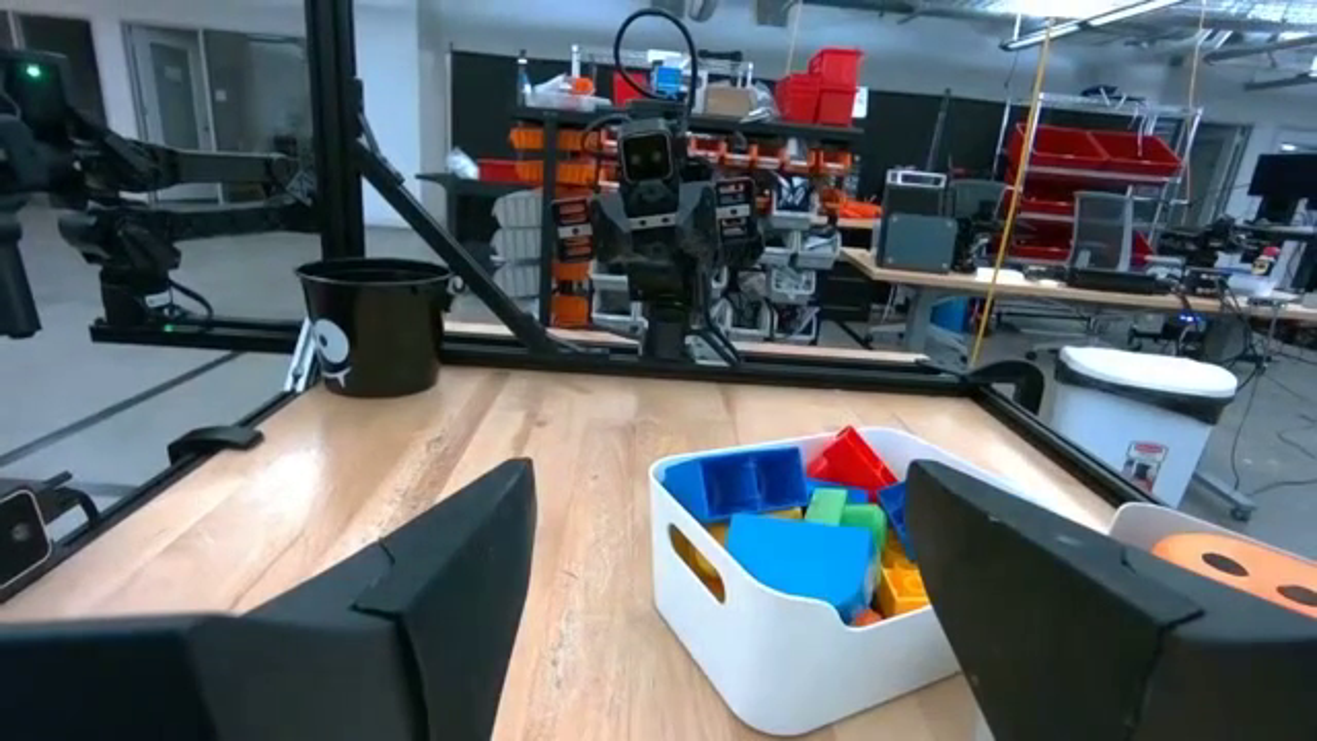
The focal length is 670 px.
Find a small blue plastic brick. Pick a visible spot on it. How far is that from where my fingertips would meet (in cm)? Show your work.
Where the fingertips would meet: at (727, 488), depth ≈ 10.9 cm
Small blue plastic brick: at (807, 558), depth ≈ 29.6 cm
Ahead = object depth - fingertip depth = 29.6 - 10.9 = 18.7 cm
Right of the fingertips ≈ 5.4 cm
Down from the fingertips ≈ 6.3 cm
Straight-line distance = sqrt(ahead^2 + right^2 + down^2) = sqrt(18.7^2 + 5.4^2 + 6.3^2) = 20.5 cm
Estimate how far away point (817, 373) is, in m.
0.776
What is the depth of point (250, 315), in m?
0.864
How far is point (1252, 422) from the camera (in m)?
3.267
